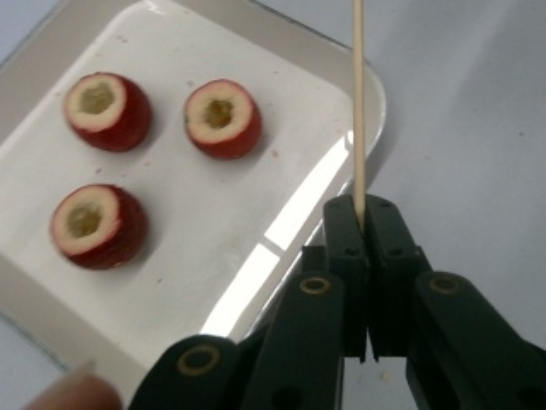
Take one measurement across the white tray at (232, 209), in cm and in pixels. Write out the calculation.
True size ≈ 14.5 cm
Edge pixels: (5, 69), (290, 264)
Size in the image = √((290 - 5)² + (264 - 69)²) = 345 px
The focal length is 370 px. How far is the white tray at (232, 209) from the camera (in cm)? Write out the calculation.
Distance = focal length × true size / size in the image = 370 × 14.5 / 345 = 15.6 cm
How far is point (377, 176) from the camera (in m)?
0.15
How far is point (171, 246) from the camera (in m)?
0.15
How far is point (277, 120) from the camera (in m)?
0.16
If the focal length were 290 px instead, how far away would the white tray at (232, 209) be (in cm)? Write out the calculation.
Distance = focal length × true size / size in the image = 290 × 14.5 / 345 = 12.2 cm
